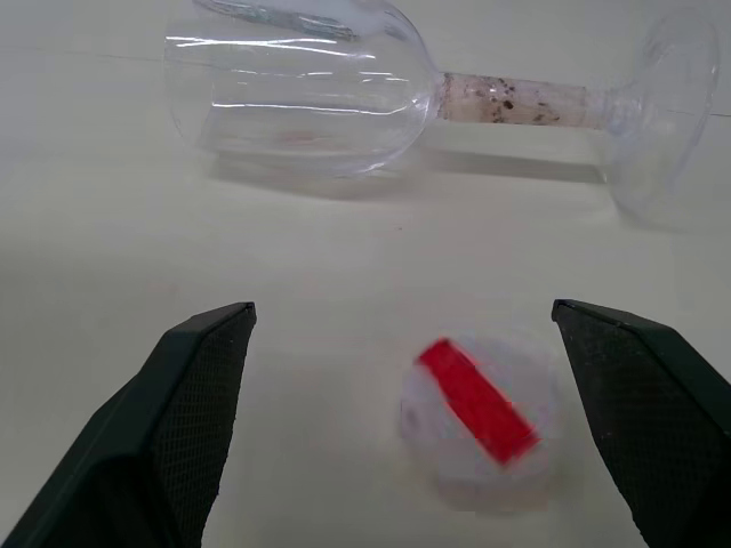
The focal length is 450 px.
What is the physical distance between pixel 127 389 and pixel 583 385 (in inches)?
3.21

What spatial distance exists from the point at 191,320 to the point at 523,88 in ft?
0.535

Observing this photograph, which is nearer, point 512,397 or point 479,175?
point 512,397

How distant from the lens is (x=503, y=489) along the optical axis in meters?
0.102

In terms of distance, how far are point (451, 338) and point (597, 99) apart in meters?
0.137

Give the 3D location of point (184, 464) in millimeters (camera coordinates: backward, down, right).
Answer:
(-64, 26, -25)

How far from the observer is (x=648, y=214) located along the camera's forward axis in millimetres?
187

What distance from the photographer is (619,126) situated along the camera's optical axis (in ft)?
0.656

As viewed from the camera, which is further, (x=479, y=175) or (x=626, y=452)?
(x=479, y=175)

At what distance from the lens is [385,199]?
0.187 metres

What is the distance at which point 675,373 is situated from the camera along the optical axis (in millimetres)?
66

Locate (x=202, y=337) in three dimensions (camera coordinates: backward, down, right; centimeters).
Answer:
(-7.4, 1.0, -2.6)

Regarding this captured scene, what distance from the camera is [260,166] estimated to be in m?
0.199

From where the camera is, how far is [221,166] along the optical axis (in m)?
0.198

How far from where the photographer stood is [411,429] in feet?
0.367

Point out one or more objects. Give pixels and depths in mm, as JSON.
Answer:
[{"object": "cap", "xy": [486, 419], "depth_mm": 106}]

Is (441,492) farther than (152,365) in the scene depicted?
Yes
